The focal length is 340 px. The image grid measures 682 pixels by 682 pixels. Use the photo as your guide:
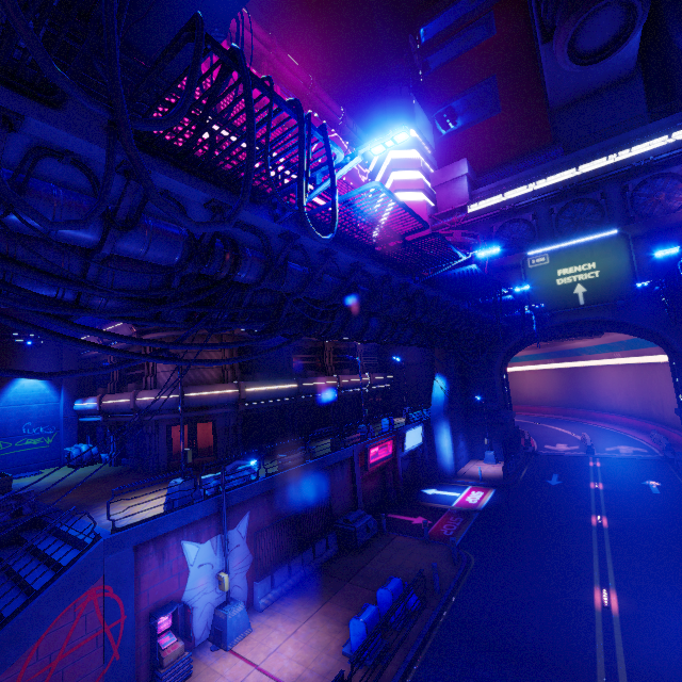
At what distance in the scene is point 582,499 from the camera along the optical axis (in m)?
21.5

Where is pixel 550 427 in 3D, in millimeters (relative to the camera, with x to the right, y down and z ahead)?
(28304, 11740, 46094)

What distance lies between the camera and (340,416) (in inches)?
1191

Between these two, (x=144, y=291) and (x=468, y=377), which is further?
(x=468, y=377)

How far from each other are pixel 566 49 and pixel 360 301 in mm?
31234

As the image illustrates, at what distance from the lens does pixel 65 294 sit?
624 centimetres

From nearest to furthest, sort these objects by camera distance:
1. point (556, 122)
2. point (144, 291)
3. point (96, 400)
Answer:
1. point (144, 291)
2. point (96, 400)
3. point (556, 122)

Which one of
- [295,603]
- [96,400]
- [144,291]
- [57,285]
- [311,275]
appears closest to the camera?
[57,285]

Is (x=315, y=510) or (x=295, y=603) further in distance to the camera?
(x=315, y=510)

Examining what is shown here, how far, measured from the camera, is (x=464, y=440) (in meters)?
31.6

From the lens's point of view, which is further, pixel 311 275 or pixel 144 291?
pixel 311 275

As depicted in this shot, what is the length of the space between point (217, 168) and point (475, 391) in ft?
106

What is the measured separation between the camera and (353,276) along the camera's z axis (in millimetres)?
10648

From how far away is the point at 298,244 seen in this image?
8.97 meters

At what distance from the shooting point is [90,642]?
9.20 meters

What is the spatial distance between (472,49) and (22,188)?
57.0m

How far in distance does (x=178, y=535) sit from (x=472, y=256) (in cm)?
2633

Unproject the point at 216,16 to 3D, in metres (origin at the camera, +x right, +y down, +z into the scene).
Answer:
(-3.51, -9.17, 9.63)

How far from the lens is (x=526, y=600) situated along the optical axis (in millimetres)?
12750

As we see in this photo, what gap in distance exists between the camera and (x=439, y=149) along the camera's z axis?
4581cm

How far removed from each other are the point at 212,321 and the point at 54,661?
940cm

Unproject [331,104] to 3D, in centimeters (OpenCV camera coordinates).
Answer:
(-91, -2382, 3441)

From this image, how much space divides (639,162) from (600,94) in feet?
50.0
